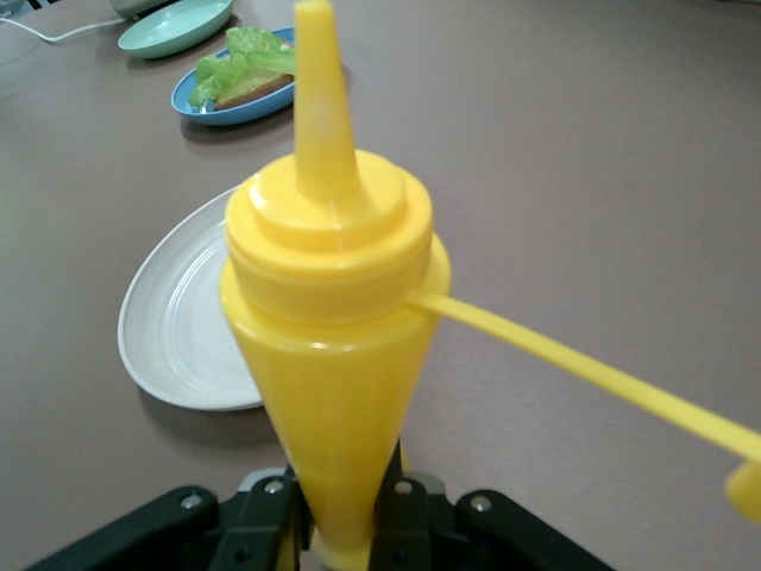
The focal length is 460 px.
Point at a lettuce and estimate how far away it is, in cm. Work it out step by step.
Location: (257, 48)
Opposite edges: (195, 74), (285, 43)
Size in pixels = √((285 − 195)² + (74 − 43)²) = 95 px
True size ≈ 10.9 cm
Depth = focal length × true size ÷ size in pixels = 460 × 10.9 ÷ 95 = 52.8 cm
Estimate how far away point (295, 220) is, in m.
0.064
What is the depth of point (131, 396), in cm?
28.0
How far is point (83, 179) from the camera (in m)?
0.499
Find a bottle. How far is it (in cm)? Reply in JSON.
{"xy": [334, 243], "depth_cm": 6.3}
